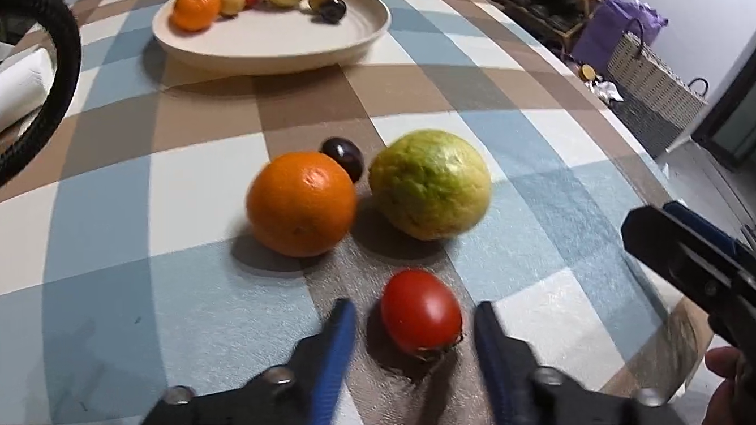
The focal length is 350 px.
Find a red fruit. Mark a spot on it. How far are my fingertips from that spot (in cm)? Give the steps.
Where the fingertips would meet: pixel (415, 310), depth ~ 13.1 cm
Red fruit: pixel (421, 312), depth ~ 12.6 cm
Ahead = object depth - fingertip depth = 12.6 - 13.1 = -0.5 cm
Right of the fingertips ~ 0.2 cm
Down from the fingertips ~ 0.0 cm
Straight-line distance = sqrt(ahead**2 + right**2 + down**2) = sqrt((-0.5)**2 + 0.2**2 + 0.0**2) = 0.5 cm
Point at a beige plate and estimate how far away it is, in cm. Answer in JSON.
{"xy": [267, 39], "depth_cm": 25.7}
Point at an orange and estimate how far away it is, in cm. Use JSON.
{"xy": [301, 200], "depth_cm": 12.9}
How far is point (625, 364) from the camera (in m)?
0.17
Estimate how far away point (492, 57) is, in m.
0.36
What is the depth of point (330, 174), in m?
0.14
